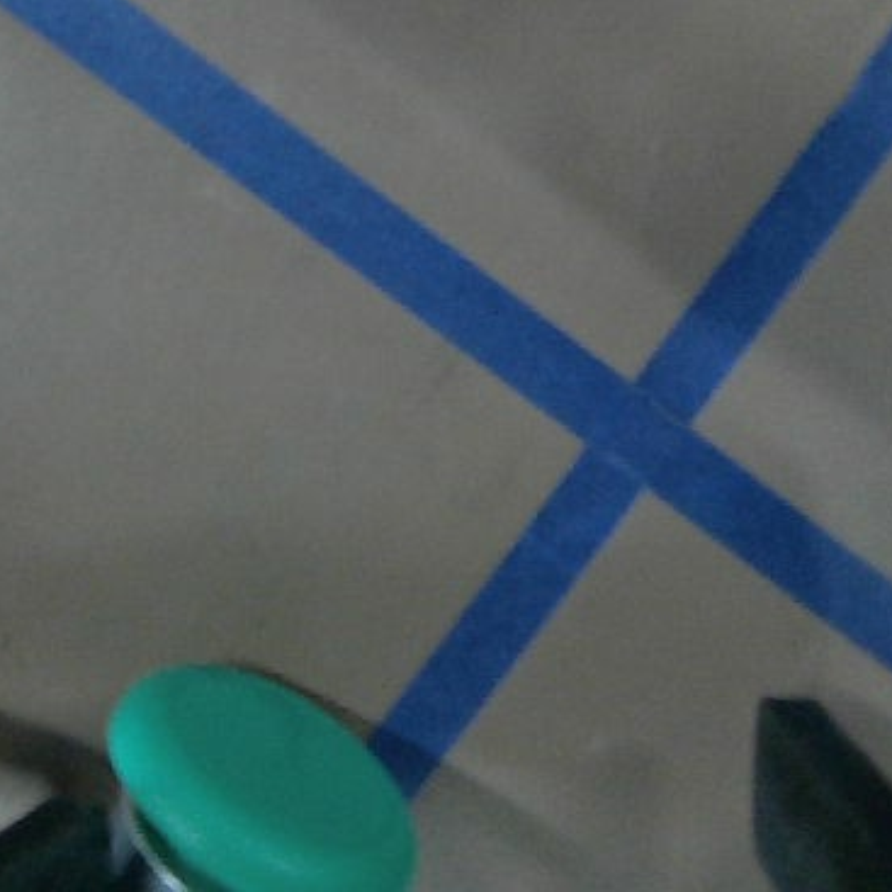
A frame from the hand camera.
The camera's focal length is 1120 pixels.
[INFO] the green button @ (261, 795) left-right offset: left by 20mm
